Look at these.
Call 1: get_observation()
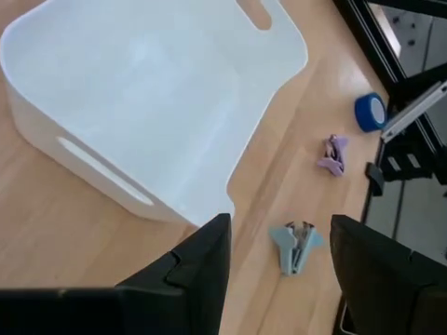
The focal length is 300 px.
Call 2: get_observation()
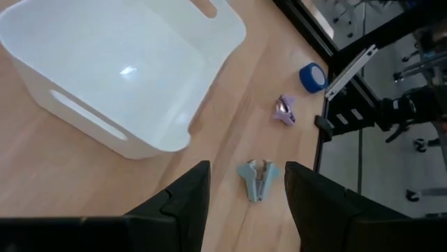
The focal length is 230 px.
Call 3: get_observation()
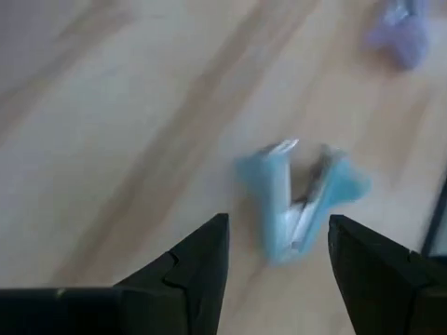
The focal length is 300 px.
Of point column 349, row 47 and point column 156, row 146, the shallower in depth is point column 156, row 146.
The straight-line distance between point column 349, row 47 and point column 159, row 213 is 15 cm.
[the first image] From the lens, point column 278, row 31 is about 26 cm away.
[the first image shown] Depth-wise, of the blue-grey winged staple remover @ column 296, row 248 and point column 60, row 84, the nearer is point column 60, row 84.
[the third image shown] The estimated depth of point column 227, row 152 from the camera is 14 cm.
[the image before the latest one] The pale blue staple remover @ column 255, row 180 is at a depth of 29 cm.
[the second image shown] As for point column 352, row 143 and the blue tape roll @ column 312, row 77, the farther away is point column 352, row 143.
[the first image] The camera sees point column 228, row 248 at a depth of 10 cm.
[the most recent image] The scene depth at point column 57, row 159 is 11 cm.
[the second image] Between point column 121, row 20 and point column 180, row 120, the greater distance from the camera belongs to point column 121, row 20.
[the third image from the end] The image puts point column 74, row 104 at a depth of 22 cm.
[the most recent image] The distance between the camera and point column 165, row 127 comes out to 13 cm.
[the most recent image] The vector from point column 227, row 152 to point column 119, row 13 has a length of 7 cm.
